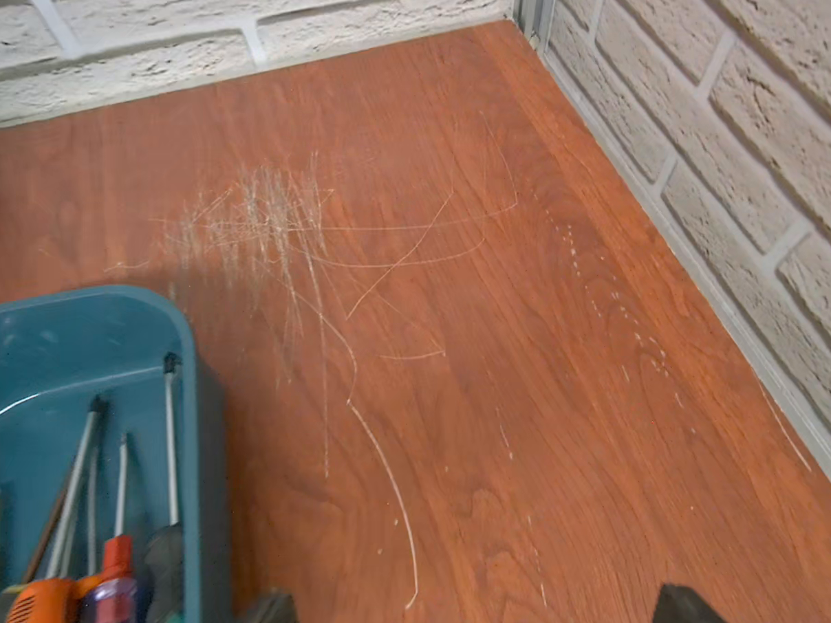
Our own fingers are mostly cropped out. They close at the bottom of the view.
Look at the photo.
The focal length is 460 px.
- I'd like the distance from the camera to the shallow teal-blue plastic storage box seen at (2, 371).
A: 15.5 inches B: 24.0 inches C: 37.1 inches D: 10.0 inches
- D
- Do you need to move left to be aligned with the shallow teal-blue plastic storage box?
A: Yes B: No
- A
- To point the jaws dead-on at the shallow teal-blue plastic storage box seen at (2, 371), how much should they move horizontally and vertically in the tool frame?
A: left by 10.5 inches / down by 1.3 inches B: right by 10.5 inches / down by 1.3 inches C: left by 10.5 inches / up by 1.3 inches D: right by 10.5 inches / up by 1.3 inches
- A
